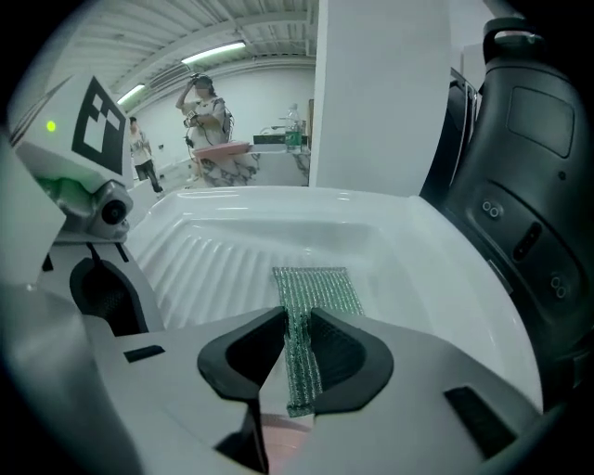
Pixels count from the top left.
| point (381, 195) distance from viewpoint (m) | 0.211 |
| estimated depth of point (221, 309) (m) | 0.129 |
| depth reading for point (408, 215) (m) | 0.181 |
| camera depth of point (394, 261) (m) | 0.141 |
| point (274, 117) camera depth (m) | 2.555 |
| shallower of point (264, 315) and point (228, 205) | point (264, 315) |
